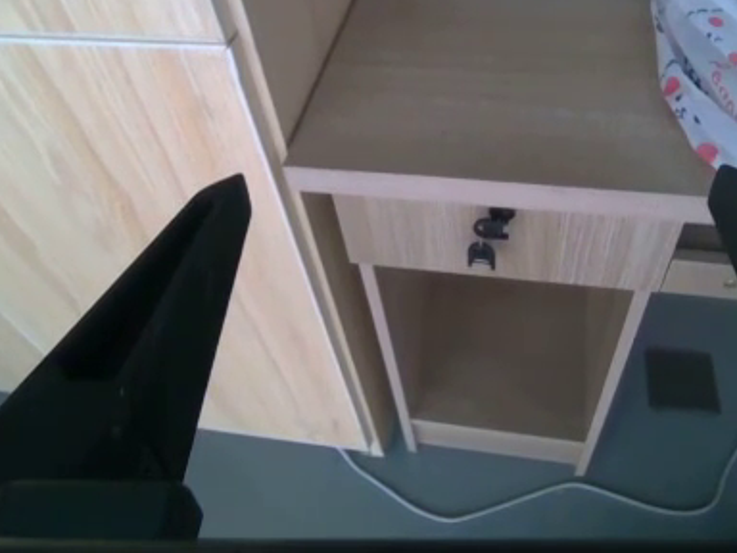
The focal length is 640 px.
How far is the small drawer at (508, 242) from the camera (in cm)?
50.0
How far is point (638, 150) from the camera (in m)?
0.444
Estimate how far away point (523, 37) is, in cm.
54.0
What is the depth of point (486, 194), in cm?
43.5
